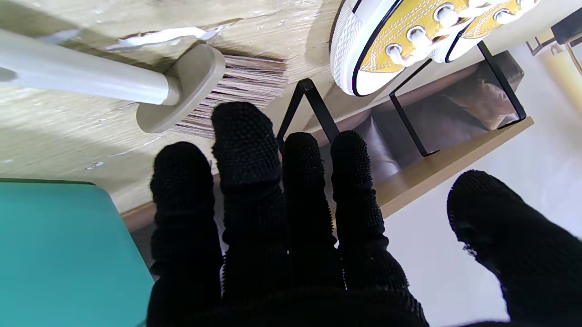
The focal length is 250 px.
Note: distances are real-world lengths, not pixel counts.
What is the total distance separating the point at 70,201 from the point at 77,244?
40mm

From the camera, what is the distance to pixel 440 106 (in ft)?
1.981

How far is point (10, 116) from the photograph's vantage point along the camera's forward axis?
0.422 ft

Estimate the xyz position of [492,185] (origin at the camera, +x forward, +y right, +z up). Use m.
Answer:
(0.079, 0.062, -0.008)

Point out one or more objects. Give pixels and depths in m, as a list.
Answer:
- brush [192,87]: 0.146 m

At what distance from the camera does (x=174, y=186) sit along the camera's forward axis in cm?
7.5

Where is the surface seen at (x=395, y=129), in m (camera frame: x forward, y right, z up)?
(0.567, 0.225, 0.073)

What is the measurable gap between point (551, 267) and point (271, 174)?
73 mm

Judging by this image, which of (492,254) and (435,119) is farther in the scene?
(435,119)

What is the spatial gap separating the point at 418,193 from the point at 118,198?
1.235 ft

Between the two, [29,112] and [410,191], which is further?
[410,191]

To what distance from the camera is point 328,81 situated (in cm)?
30.1

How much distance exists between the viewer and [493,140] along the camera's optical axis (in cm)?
32.5

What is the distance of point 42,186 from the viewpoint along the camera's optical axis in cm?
19.6

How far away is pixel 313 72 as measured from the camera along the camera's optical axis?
25.8 cm

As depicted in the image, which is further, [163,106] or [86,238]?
[86,238]

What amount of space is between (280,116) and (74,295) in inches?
10.08

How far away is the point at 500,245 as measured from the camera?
0.068 m
